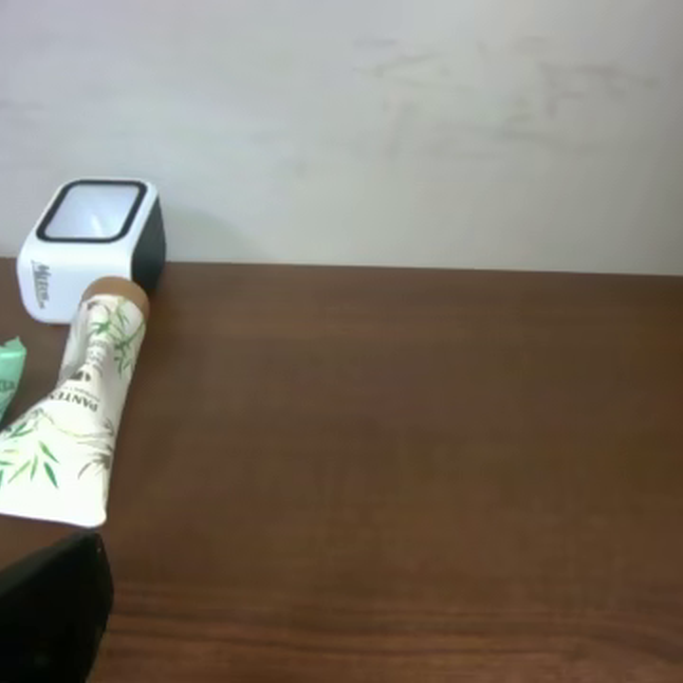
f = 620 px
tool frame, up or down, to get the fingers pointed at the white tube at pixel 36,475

down

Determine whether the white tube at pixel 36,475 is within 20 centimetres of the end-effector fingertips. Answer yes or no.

no

